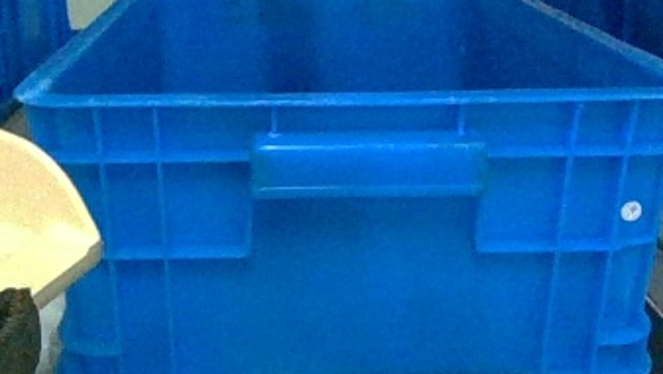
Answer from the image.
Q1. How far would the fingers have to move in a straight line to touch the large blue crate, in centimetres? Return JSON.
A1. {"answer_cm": 24.4}

